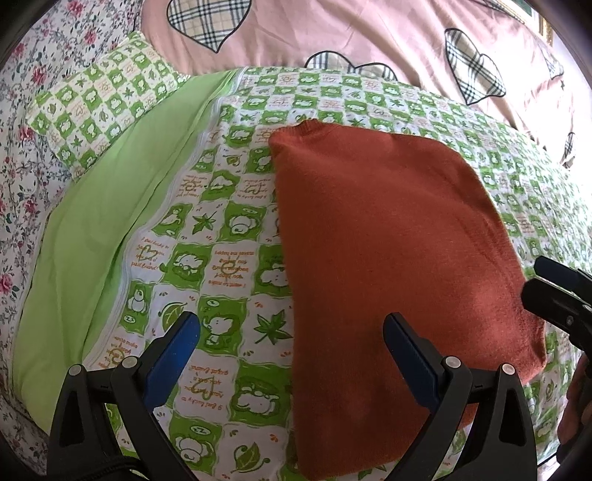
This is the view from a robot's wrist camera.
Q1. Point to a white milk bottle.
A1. I don't see the white milk bottle anywhere in the frame.

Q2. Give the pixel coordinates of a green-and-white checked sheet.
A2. 215,259

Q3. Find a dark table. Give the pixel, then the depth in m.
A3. I can't spot any dark table.

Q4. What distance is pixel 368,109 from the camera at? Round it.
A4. 0.31 meters

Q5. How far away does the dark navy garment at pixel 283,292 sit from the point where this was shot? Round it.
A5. I can't find the dark navy garment in this picture.

